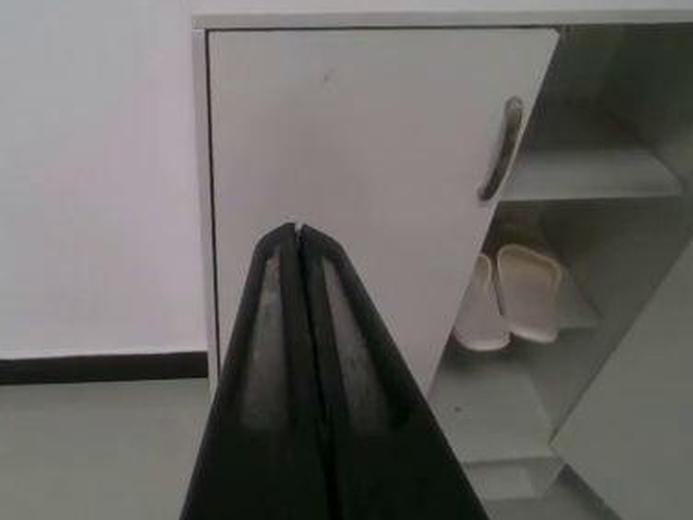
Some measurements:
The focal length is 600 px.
Q: Check: pixel (489, 80) nearer than 40 centimetres to camera? Return a boolean.
A: false
Q: Check: pixel (513, 225) nearer than 200 centimetres to camera? Return a boolean.
A: true
Q: Check: pixel (282, 24) nearer than 100 centimetres to camera? Return a boolean.
A: true
Q: Check: pixel (692, 340) nearer than 40 centimetres to camera? Return a boolean.
A: false
Q: Check: pixel (94, 144) nearer than 200 centimetres to camera? Return a boolean.
A: true
Q: Check: pixel (102, 113) nearer than 40 centimetres to camera? Return a boolean.
A: false
